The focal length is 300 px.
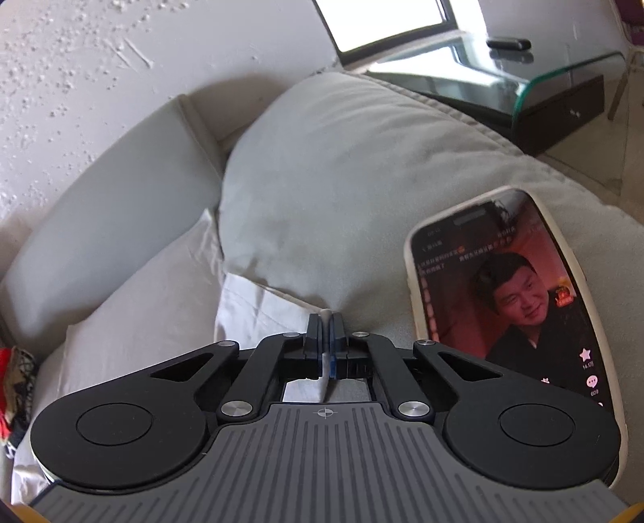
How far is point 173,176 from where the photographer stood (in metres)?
0.499

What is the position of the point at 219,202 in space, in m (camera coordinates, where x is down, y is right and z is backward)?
(-0.101, -0.211, -0.527)

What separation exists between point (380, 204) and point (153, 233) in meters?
0.496

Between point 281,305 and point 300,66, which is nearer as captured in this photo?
point 281,305

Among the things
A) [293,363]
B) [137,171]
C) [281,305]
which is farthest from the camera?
[137,171]

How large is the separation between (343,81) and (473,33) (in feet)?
2.181

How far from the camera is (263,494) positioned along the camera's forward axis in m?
0.035

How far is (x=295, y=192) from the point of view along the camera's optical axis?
271 millimetres

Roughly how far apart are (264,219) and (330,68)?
0.550 m

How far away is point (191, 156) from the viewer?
49.9cm

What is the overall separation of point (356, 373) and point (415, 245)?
93mm

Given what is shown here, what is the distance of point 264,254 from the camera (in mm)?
258

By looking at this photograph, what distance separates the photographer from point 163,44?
0.464 meters

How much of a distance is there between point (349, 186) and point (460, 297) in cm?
12.6

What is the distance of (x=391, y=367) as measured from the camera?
75 millimetres

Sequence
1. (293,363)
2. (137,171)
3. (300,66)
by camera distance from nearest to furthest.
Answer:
(293,363) → (137,171) → (300,66)

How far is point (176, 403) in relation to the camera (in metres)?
0.055

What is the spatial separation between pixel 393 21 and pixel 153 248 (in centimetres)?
89.4

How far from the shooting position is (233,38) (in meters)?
0.519

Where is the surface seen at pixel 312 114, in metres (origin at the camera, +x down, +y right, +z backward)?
(-0.175, -0.024, -0.339)

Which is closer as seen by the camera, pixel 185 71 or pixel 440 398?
pixel 440 398

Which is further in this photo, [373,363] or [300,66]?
[300,66]

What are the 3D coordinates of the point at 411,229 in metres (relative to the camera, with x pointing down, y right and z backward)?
(-0.016, 0.047, -0.173)
